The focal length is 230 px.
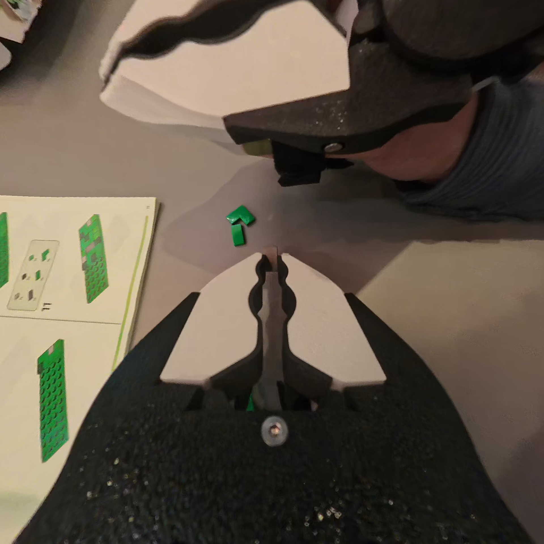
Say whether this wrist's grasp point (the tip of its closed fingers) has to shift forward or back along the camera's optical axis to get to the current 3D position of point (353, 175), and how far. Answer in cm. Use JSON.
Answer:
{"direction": "forward", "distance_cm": 3.4}

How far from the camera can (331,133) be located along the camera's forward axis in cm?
7.1

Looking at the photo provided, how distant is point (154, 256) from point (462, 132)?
0.643 feet

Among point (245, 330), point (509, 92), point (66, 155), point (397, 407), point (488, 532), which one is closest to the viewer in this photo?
point (488, 532)

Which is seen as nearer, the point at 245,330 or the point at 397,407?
the point at 397,407

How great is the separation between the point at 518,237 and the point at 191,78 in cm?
21.5

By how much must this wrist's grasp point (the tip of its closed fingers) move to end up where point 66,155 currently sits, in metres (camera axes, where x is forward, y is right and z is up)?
(0.058, -0.182, 0.094)

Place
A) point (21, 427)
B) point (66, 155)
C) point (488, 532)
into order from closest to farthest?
point (488, 532) → point (21, 427) → point (66, 155)

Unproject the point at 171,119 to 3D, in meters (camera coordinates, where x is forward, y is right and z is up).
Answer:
(0.083, -0.036, 0.055)

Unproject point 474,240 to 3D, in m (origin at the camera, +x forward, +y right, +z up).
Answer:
(0.158, 0.140, 0.022)

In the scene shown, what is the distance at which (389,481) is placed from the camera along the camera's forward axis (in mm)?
43

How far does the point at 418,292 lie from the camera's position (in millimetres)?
152

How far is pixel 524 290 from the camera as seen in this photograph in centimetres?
14.7

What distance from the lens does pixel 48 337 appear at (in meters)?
0.158

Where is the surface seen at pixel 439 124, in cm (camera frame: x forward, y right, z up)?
(9.9, 7.3, 6.4)

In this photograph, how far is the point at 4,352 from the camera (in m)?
0.157

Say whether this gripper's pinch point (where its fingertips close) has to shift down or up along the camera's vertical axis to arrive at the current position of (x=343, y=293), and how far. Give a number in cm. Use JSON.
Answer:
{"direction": "down", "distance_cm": 1.8}

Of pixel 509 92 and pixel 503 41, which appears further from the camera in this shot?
pixel 509 92

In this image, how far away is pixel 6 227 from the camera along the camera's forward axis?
18.4 cm

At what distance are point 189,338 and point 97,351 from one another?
12.3 cm

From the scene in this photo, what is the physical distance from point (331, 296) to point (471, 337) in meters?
0.115

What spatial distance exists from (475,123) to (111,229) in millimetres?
233

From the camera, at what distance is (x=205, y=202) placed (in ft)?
0.592

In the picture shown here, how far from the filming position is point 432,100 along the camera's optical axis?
0.216 feet

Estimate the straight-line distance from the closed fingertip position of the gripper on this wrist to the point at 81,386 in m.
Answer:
0.149

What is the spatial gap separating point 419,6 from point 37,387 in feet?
0.844

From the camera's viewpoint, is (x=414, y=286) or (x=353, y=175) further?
(x=353, y=175)
